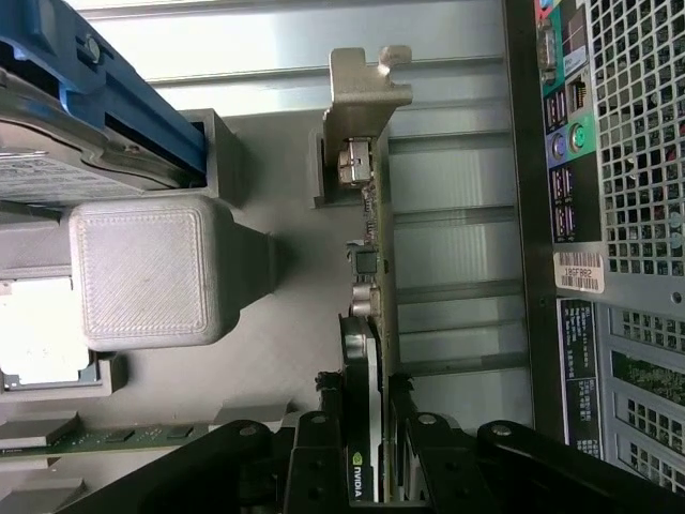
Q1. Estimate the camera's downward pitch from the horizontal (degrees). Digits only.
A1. 88

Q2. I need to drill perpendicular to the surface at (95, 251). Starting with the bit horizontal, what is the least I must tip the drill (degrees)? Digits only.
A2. 86

